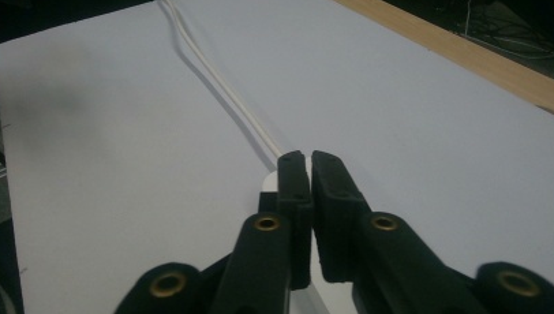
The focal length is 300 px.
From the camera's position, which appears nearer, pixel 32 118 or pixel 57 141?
pixel 57 141

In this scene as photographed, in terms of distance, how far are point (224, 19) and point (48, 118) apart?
28.4 cm

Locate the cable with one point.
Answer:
[217,81]

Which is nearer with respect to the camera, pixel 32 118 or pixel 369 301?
pixel 369 301

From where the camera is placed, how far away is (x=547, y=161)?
0.942ft

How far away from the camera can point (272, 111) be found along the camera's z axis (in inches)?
13.19

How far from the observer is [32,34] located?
17.69 inches

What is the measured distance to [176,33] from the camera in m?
0.444

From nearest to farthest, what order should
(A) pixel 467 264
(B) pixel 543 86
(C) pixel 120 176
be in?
(A) pixel 467 264 < (C) pixel 120 176 < (B) pixel 543 86

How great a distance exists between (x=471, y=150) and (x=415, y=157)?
0.058 metres

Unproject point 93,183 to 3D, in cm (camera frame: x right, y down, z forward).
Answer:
(-17.4, 2.5, 27.7)

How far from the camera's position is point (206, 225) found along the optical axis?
25.0 cm

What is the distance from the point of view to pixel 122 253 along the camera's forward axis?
0.773 feet

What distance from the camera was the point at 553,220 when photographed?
0.250m

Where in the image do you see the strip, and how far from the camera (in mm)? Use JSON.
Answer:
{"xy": [268, 180], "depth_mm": 239}

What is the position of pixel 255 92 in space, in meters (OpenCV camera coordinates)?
(-0.025, -0.078, 0.357)

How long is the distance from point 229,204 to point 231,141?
0.074 metres

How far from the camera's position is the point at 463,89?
0.354 metres

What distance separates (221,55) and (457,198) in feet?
1.075
